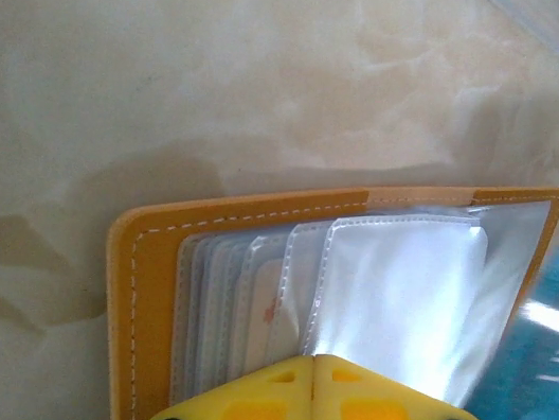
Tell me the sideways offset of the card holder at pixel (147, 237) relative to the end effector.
Left 1.0 in.
